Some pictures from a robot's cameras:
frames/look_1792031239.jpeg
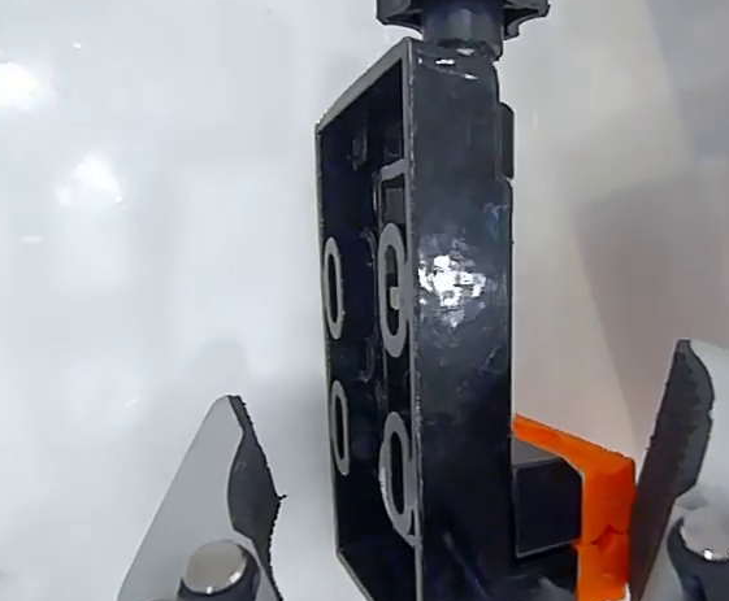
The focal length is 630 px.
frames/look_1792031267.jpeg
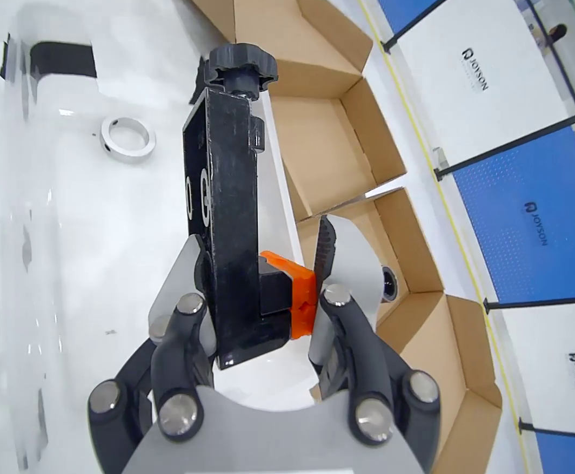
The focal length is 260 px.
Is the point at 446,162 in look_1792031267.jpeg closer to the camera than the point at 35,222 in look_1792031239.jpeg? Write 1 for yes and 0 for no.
0

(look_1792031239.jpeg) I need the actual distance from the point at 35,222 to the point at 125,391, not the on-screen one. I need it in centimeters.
around 3.9 centimetres

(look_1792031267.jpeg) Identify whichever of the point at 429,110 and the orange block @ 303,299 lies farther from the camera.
the point at 429,110

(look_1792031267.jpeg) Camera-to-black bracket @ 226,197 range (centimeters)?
around 9.8 centimetres

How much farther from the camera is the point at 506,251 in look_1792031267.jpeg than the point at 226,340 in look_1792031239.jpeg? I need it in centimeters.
223.6 centimetres

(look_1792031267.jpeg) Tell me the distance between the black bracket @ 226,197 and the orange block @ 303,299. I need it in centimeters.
around 5.5 centimetres

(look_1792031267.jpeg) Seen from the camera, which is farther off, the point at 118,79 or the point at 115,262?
the point at 118,79

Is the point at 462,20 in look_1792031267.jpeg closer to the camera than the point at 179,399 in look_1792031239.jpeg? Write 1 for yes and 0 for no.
0

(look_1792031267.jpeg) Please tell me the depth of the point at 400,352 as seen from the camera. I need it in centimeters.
around 34.8 centimetres

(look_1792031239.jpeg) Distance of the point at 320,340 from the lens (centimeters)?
around 15.7 centimetres

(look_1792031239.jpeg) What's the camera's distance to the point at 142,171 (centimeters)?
around 15.1 centimetres

